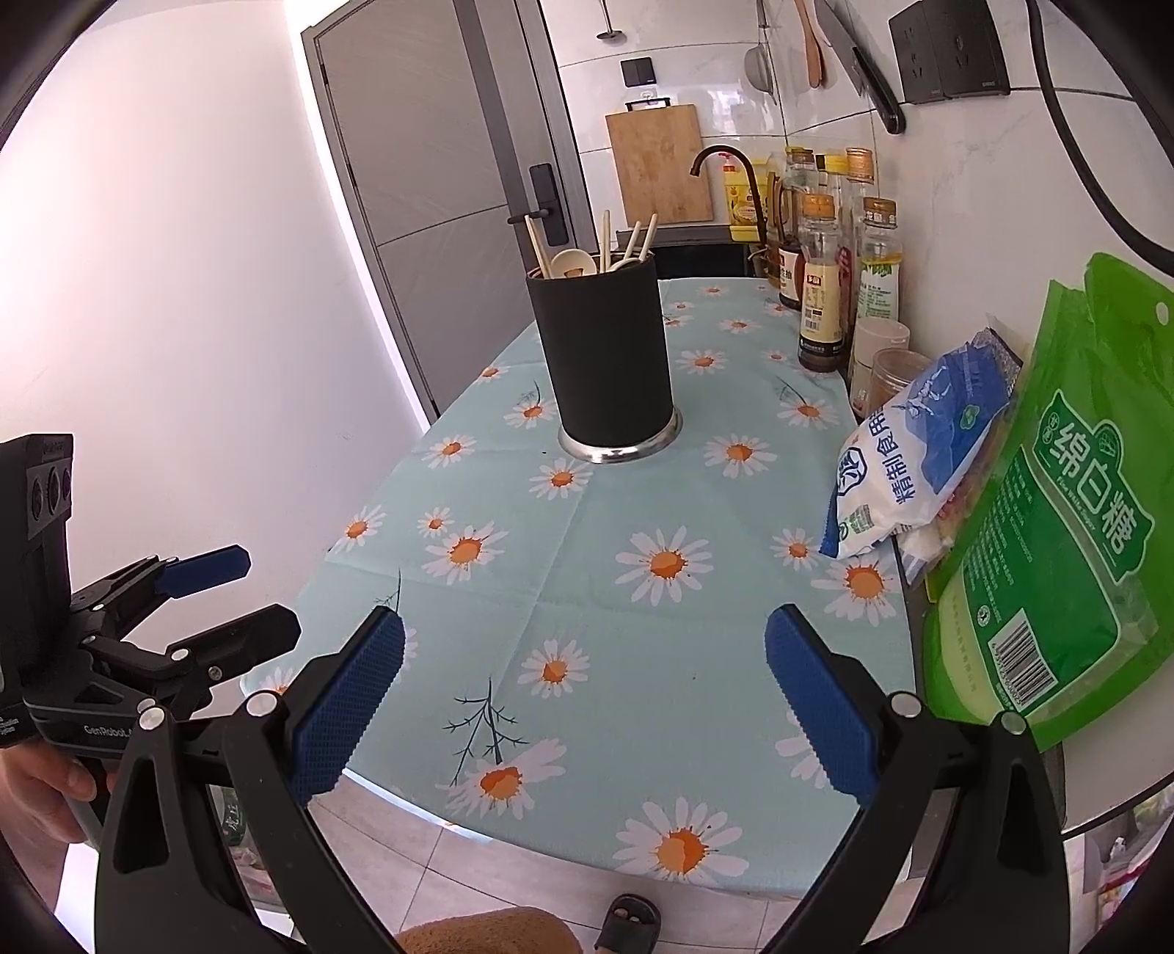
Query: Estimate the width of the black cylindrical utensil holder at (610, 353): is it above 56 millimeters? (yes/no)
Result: yes
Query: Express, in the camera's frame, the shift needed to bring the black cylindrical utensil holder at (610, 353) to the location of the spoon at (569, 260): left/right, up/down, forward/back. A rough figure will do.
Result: 34 millimeters left, then 100 millimeters up, then 30 millimeters forward
